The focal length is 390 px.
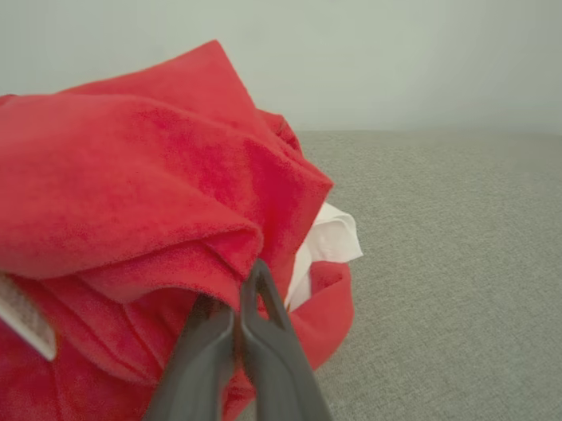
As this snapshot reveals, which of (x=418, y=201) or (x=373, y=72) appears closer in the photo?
(x=418, y=201)

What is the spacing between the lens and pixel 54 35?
328 millimetres

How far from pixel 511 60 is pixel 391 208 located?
0.45 meters

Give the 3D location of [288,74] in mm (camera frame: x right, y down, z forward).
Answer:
(8, -145, 438)

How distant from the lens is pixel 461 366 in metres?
0.15

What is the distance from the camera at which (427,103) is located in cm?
54.1

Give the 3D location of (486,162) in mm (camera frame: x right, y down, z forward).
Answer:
(152, -35, 303)

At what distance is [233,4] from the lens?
0.37 m

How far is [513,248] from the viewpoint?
22.1 centimetres

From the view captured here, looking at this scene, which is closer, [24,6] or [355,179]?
[355,179]

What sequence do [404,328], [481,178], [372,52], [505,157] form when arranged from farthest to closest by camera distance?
[372,52], [505,157], [481,178], [404,328]

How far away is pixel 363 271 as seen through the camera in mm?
177

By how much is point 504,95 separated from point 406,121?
0.15 meters

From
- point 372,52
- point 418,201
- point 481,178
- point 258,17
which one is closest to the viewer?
point 418,201

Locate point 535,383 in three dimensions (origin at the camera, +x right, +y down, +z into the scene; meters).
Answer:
(0.103, 0.070, 0.154)

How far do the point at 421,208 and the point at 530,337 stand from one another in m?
0.09

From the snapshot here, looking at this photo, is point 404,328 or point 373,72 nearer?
point 404,328

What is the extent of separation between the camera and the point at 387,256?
0.19m

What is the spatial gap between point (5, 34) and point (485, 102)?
1.882ft

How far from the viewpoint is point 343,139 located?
279mm

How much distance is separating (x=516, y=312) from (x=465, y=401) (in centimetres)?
6.3

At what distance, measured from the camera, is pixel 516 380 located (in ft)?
0.50

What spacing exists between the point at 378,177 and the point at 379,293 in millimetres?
95
